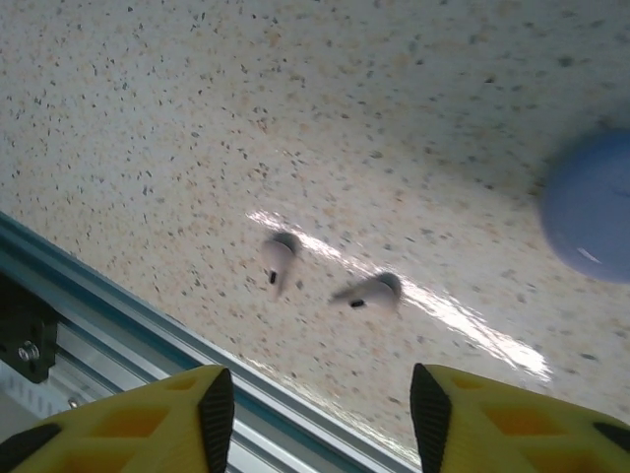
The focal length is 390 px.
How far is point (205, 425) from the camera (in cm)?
7.3
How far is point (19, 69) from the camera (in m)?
0.22
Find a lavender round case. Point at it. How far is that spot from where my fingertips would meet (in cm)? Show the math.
Where the fingertips would meet: at (322, 383), depth ~ 9.3 cm
Lavender round case: at (590, 207), depth ~ 12.0 cm
Forward = object depth - fingertip depth = 12.0 - 9.3 = 2.7 cm
Right of the fingertips ~ 8.5 cm
Down from the fingertips ~ -4.5 cm
Total distance = sqrt(forward**2 + right**2 + down**2) = sqrt(2.7**2 + 8.5**2 + (-4.5)**2) = 10.0 cm
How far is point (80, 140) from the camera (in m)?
0.22
